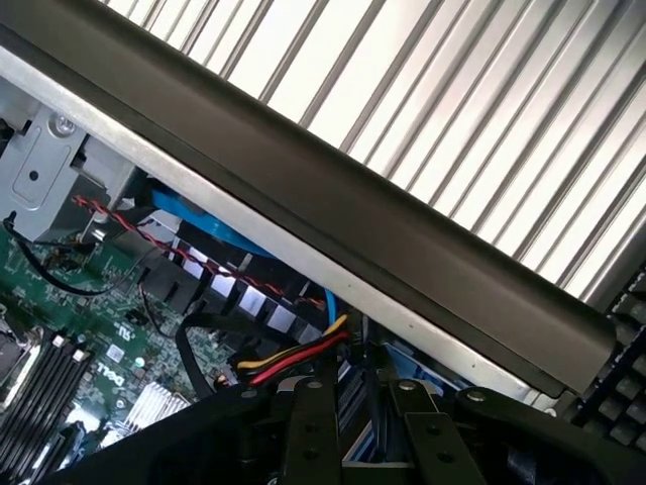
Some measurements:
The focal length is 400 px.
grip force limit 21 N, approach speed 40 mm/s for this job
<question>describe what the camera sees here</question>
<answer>A black gripper at the bottom edge is over open electronics, with a ribbed metal panel across the top, a green circuit board on the left and several colored wires between them.</answer>
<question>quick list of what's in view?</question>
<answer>ribbed metal panel, green circuit board, colored wires, black gripper</answer>
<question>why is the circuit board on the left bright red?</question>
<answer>It isn't red, the circuit board is green.</answer>
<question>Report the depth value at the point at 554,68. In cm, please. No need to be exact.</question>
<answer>32 cm</answer>
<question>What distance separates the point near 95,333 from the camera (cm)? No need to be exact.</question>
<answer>33 cm</answer>
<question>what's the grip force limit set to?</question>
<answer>The grip force limit is 21 N.</answer>
